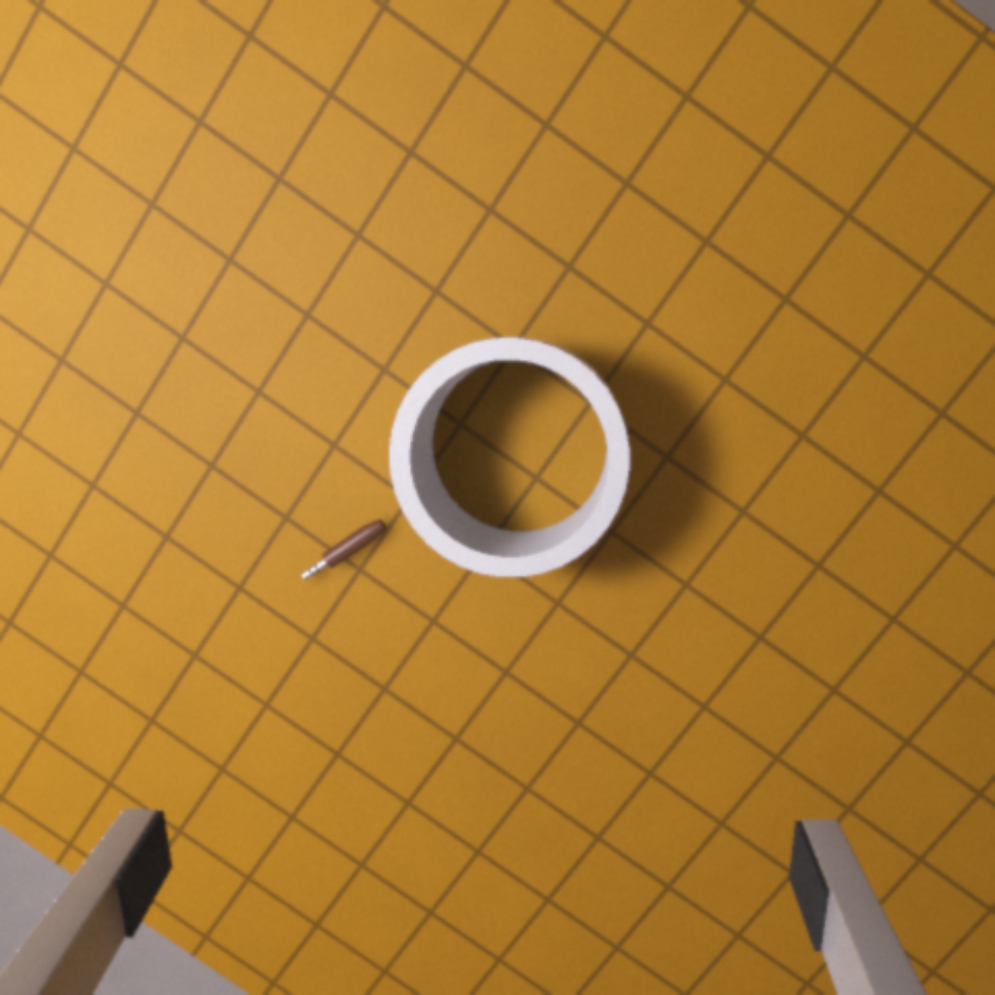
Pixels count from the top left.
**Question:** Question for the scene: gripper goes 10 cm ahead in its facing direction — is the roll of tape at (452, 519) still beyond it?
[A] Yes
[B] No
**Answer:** [A] Yes

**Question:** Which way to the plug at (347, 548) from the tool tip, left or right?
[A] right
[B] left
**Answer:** [B] left

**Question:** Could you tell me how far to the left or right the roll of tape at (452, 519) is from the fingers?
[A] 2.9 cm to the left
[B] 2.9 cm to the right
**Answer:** [A] 2.9 cm to the left

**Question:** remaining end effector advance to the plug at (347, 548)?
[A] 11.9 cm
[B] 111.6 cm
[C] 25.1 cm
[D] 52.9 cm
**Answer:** [C] 25.1 cm

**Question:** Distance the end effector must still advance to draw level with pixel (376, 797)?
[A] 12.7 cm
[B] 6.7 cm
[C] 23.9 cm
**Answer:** [C] 23.9 cm

